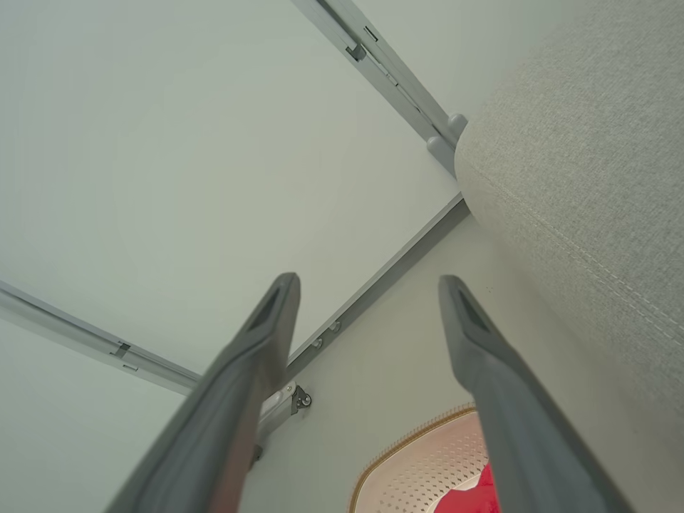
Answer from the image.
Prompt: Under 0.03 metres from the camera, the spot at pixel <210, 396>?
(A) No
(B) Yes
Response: A

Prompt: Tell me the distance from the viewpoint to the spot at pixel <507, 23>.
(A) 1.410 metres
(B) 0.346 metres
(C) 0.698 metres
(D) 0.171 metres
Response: C

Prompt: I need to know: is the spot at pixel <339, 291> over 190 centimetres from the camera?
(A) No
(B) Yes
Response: A

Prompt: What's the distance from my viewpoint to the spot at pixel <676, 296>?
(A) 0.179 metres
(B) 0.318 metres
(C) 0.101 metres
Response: A

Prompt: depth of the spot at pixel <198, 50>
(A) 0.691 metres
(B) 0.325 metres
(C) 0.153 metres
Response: A

